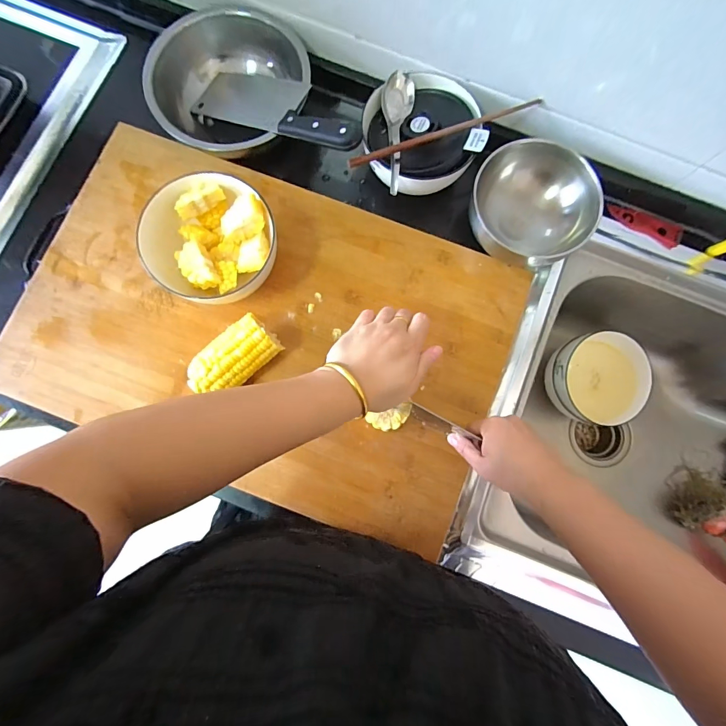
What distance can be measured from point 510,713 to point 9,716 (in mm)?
157

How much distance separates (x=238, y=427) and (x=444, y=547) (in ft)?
1.045

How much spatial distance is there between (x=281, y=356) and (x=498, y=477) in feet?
0.923

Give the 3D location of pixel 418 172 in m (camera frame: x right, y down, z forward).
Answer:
(0.069, -0.239, 0.472)

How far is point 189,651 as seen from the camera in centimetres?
12.3

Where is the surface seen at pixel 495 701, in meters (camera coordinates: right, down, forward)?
(0.049, 0.125, 0.139)

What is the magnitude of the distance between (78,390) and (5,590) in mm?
413

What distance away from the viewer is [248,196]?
415 millimetres

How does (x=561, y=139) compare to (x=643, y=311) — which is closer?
(x=561, y=139)

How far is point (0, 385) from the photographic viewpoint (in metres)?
0.467

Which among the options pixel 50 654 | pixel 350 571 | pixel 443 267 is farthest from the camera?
pixel 443 267

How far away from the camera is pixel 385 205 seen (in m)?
0.587

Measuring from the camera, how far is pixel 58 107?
1.812 ft

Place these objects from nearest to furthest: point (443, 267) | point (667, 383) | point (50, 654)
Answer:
point (50, 654), point (443, 267), point (667, 383)

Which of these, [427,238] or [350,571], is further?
[427,238]

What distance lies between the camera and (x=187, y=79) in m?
0.507

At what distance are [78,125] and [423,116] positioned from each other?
1.674 ft

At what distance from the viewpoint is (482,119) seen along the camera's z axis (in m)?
0.461

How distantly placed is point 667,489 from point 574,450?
0.525 feet

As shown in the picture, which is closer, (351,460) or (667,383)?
(351,460)

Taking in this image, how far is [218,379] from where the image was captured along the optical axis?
420 mm

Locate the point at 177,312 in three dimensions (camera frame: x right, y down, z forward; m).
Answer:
(-0.238, -0.065, 0.483)

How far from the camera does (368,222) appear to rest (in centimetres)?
49.8
